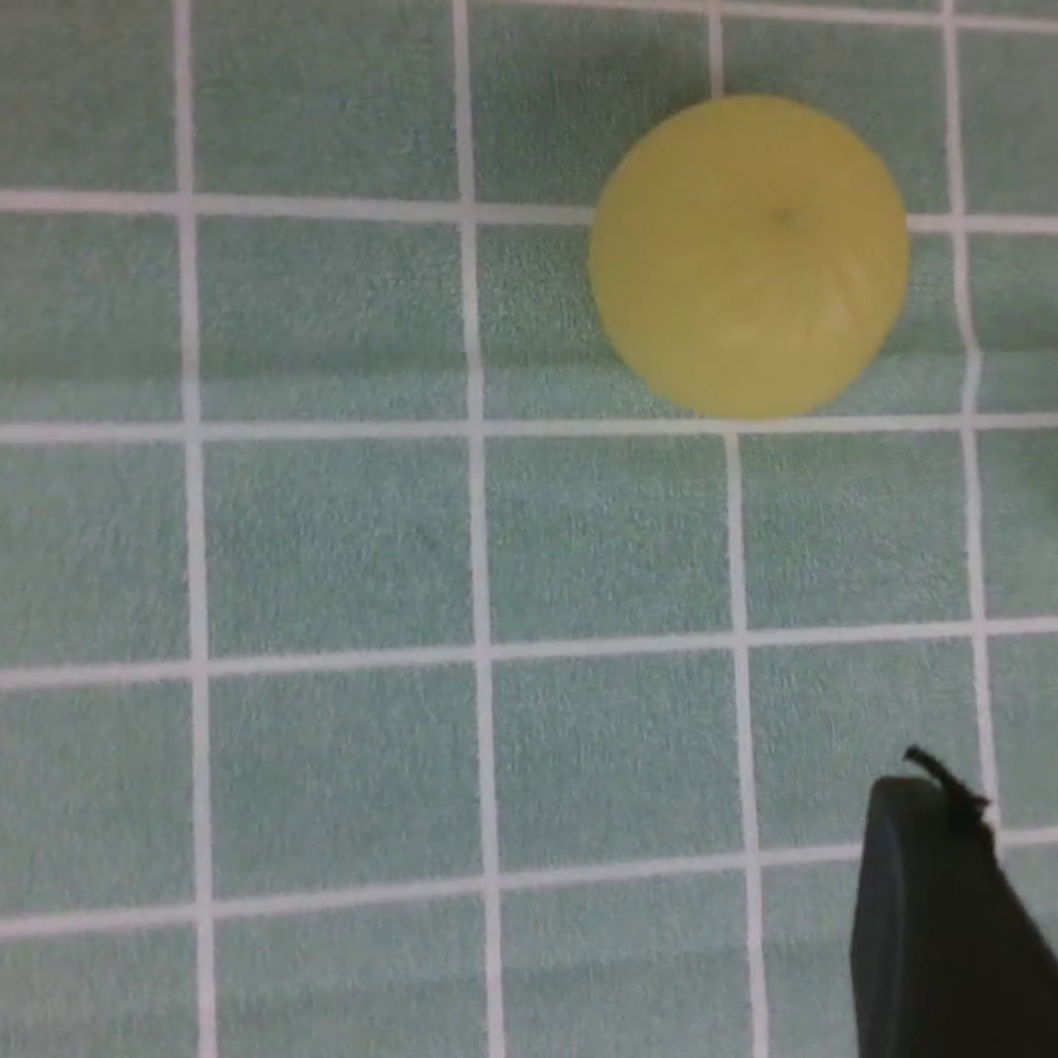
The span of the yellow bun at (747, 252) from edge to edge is 5 centimetres.
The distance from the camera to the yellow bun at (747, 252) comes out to 21 centimetres.
